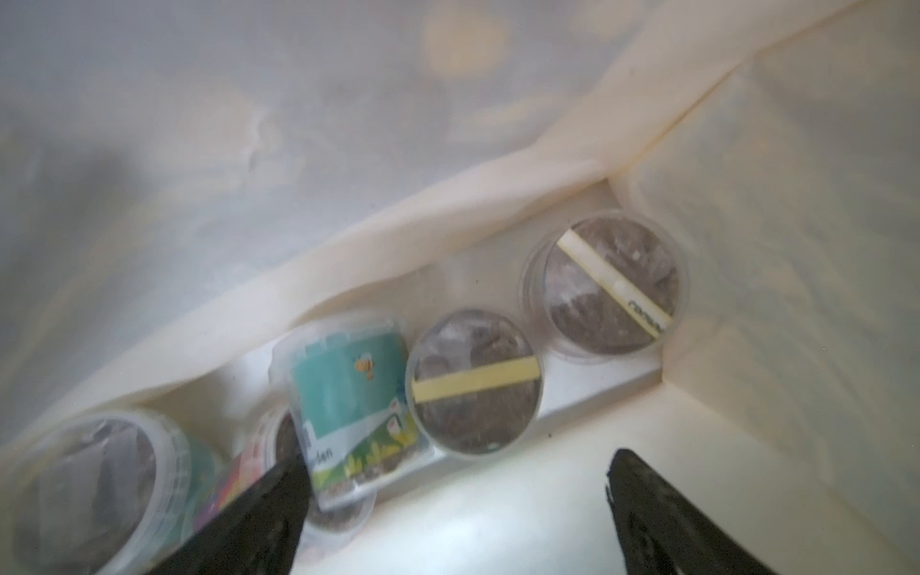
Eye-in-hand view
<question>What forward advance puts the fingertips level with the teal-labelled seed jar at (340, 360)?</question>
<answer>It's 4.4 centimeters.</answer>
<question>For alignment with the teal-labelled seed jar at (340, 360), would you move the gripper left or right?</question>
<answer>From what I can see, left.</answer>
